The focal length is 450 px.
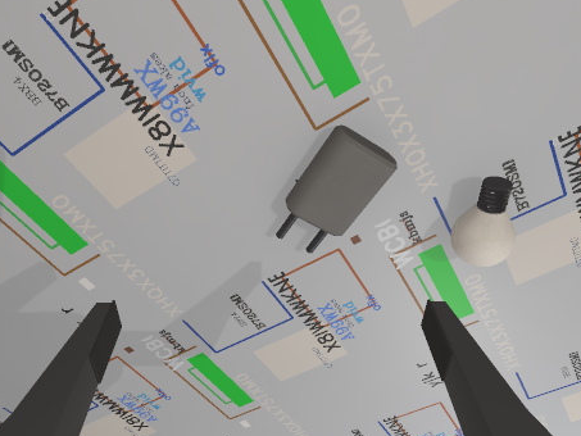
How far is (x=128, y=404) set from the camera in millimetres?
327

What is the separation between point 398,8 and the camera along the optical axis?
195mm

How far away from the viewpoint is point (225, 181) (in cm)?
23.4

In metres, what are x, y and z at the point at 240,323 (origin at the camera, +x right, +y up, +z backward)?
(-0.033, -0.069, -0.287)

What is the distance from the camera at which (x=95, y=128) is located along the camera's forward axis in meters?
0.217

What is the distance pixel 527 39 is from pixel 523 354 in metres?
0.212

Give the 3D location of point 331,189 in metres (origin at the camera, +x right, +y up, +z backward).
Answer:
(0.019, 0.013, -0.218)

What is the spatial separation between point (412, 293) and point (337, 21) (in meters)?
0.162

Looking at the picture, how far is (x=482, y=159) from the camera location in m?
0.233

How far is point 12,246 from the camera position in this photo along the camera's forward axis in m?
0.250

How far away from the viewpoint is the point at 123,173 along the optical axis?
0.753 ft

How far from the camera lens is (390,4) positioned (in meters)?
0.195
